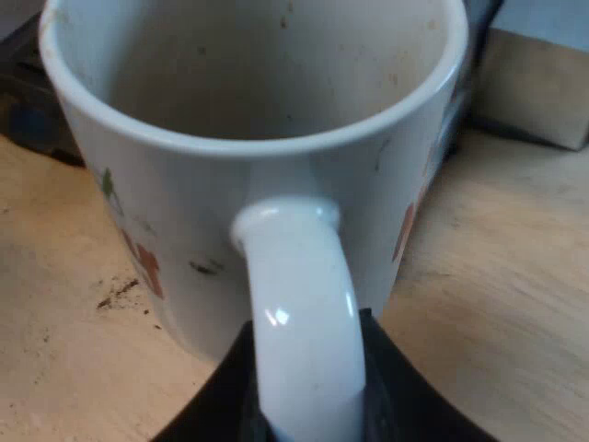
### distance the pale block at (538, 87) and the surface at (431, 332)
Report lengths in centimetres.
18.0 centimeters

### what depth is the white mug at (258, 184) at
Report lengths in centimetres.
9.5 centimeters

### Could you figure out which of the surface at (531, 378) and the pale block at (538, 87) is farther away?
the pale block at (538, 87)

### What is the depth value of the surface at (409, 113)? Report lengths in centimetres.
10.2 centimeters

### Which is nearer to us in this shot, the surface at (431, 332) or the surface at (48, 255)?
the surface at (431, 332)

